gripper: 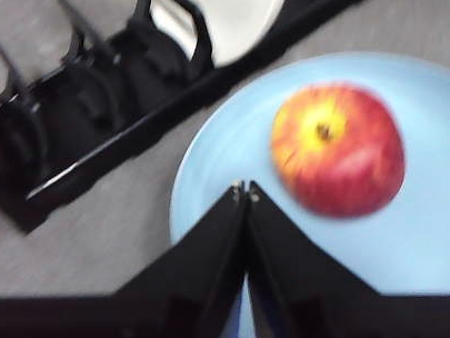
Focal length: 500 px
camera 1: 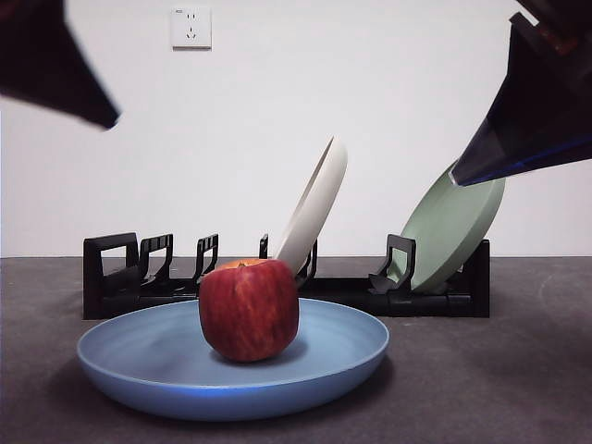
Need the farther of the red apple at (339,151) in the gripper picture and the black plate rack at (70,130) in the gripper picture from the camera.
The black plate rack
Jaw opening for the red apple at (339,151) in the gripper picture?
~0.067 m
